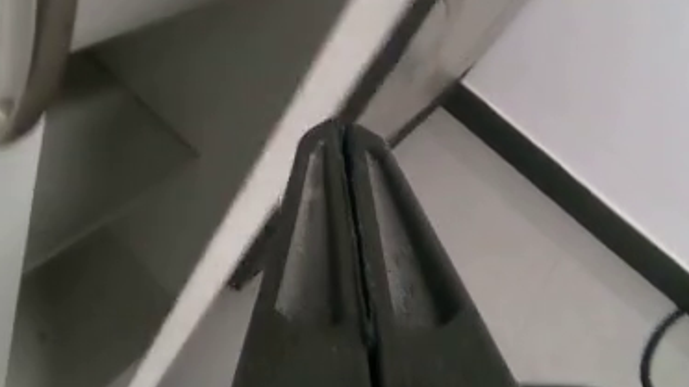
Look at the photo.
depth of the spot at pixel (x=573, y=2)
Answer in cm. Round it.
The depth is 103 centimeters.

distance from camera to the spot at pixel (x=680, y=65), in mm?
Its depth is about 1068 millimeters.

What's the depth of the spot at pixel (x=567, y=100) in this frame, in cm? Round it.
Somewhere near 114 centimeters.

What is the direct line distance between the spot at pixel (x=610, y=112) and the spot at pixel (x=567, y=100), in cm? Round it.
8 centimeters

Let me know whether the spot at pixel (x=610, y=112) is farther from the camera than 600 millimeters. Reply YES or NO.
YES.

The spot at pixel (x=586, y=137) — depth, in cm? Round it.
The camera is 115 centimeters from the spot at pixel (x=586, y=137).

